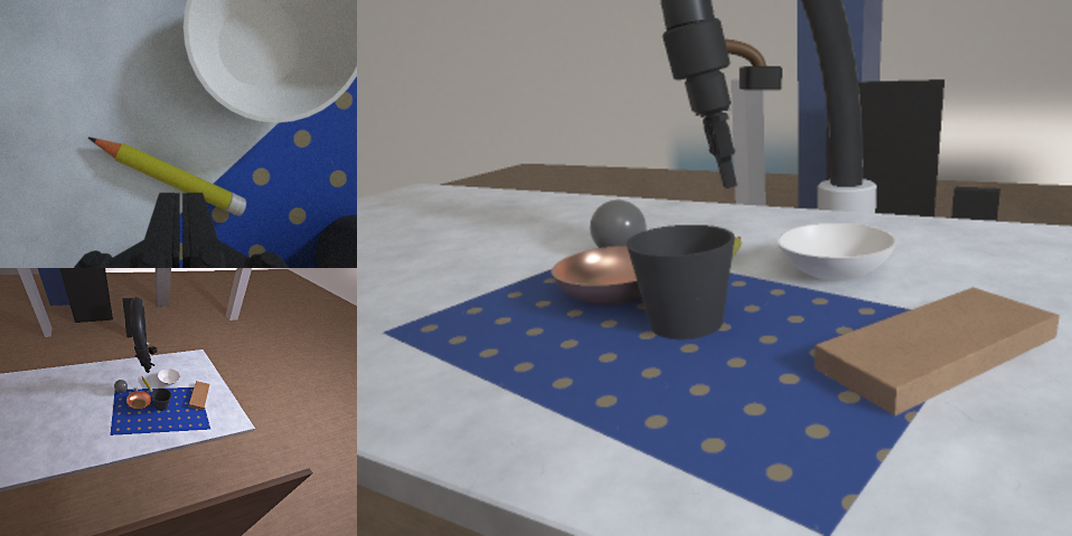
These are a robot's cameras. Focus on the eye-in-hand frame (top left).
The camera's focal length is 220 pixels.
Estimate the camera's range to the bowl at pixel [273, 54]. Measure in millimeters. -> About 177 millimetres.
How far back from the lens is the marker at pixel [172, 176], in millimeters? -> About 169 millimetres.
Distance of the point at [328, 257] from the lens, in millimeters? -> About 173 millimetres.
Tell me the distance from the camera to the point at [4, 246]. Measure in millimeters. -> About 185 millimetres.
Which is nearer to us in this shot, the point at [354, 113] or the point at [340, 84]? -> The point at [340, 84].
What's the camera's distance to the point at [172, 181], in millimeters? -> About 170 millimetres.
What's the range from the camera to the point at [282, 150], in millimeters? -> About 186 millimetres.
At what distance from the camera does the point at [228, 100] appear, in millimeters? -> About 152 millimetres.
